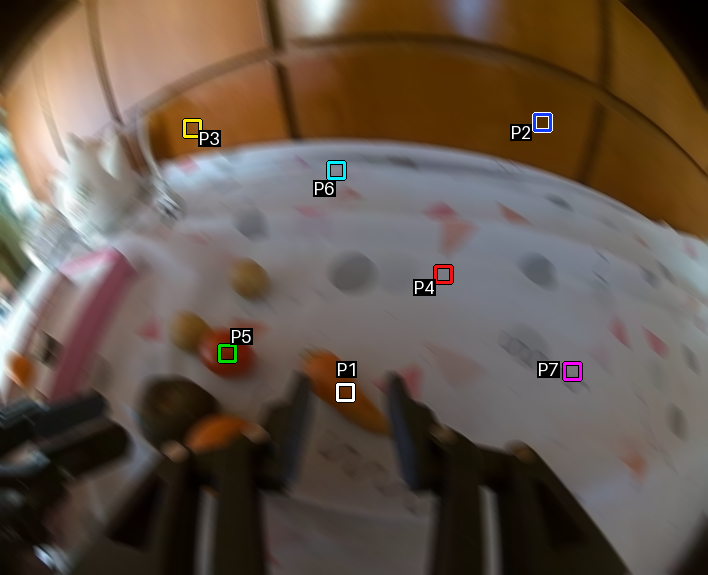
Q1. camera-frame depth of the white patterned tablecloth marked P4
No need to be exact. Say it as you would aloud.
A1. One hundred seventy-five millimetres.

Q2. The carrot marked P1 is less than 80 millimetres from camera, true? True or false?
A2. False.

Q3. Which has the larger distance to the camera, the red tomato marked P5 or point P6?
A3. Point P6.

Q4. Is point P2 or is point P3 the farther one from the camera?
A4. Point P3.

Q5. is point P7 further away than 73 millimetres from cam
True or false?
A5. True.

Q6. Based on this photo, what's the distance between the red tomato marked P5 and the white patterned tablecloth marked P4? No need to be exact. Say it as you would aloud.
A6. One hundred forty-two millimetres.

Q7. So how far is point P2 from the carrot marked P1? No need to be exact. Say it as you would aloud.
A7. Three hundred forty-one millimetres.

